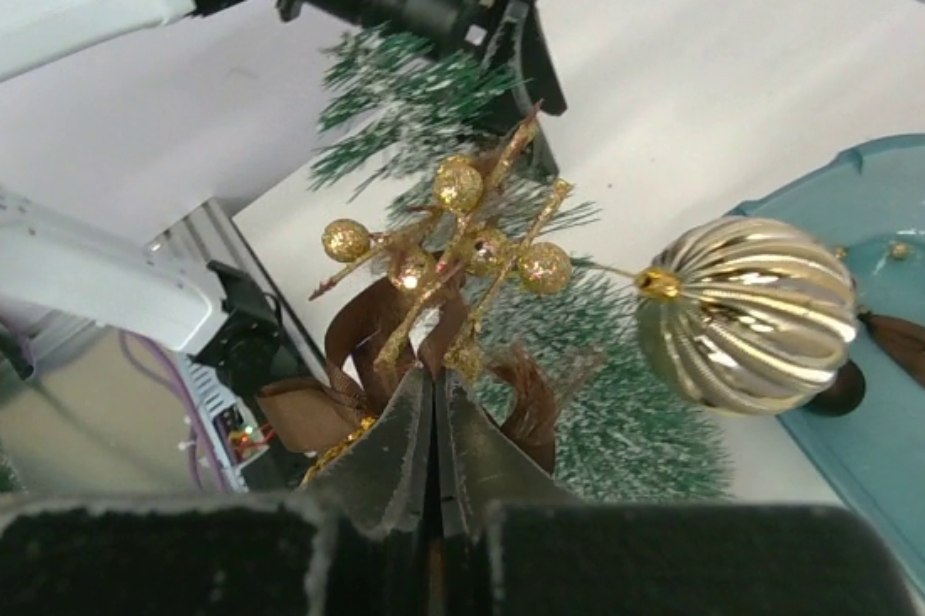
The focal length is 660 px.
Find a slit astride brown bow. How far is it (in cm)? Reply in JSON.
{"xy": [909, 342], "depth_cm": 48.5}
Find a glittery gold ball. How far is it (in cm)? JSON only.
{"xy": [545, 270], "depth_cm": 16.6}
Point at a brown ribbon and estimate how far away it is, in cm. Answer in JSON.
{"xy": [377, 308], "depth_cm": 16.5}
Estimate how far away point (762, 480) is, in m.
0.481
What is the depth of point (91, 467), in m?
0.677
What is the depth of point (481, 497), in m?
0.079
